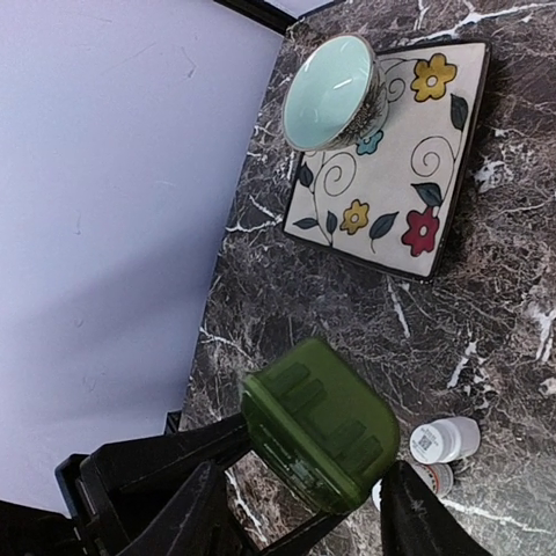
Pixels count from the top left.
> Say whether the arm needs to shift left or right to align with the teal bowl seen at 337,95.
right
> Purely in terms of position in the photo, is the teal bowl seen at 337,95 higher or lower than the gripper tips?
higher
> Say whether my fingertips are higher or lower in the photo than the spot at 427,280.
lower
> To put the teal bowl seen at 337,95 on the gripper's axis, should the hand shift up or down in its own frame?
up
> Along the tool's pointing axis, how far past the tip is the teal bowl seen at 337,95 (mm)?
334 mm
